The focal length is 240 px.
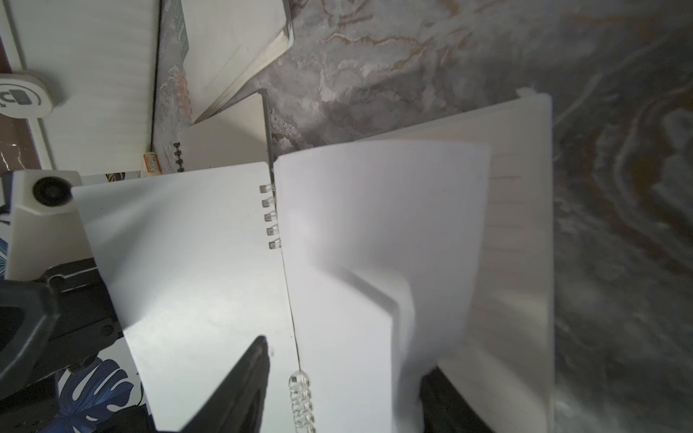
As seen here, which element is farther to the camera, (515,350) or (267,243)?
(267,243)

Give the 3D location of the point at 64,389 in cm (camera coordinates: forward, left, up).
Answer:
(55.7, 62.5, -38.0)

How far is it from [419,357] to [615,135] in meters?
0.08

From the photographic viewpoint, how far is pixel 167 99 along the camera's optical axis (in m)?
0.33

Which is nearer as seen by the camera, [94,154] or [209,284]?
[209,284]

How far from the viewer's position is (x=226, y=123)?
8.60 inches

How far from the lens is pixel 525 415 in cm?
9.3

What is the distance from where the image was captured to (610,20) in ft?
0.22

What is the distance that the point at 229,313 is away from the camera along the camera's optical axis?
0.17m

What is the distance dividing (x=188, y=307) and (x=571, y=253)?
214mm

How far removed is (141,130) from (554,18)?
524 mm

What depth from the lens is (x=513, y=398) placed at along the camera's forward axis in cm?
9.5

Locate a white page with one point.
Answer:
[375, 225]

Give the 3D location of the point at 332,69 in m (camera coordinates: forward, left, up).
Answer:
(0.133, 0.002, 0.073)

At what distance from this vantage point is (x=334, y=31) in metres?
0.13

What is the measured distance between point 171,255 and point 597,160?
0.22 m

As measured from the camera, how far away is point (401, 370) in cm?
8.7

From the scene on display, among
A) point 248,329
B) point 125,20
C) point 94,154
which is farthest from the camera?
point 94,154
